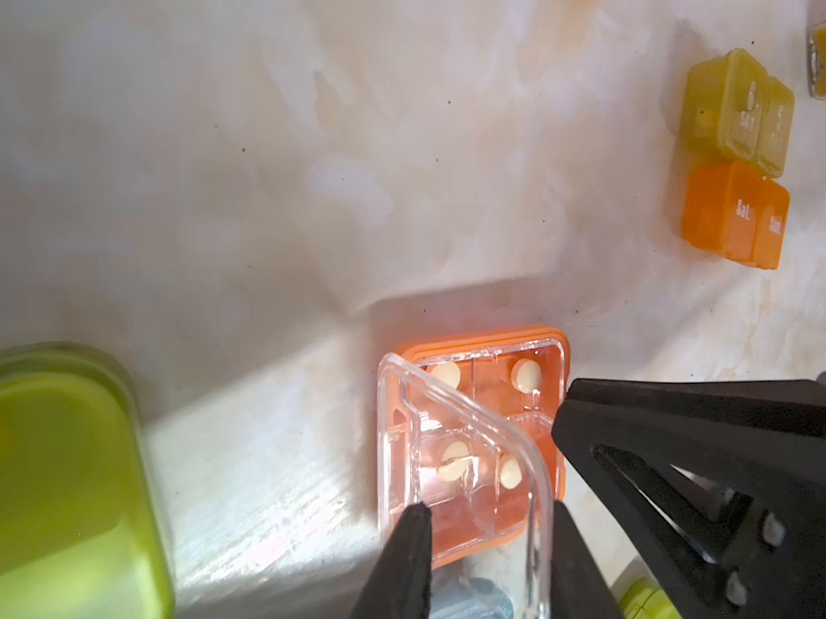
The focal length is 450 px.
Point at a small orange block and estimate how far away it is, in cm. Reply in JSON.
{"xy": [738, 204], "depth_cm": 21.1}
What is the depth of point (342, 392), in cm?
13.5
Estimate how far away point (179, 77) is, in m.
0.105
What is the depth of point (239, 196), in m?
0.115
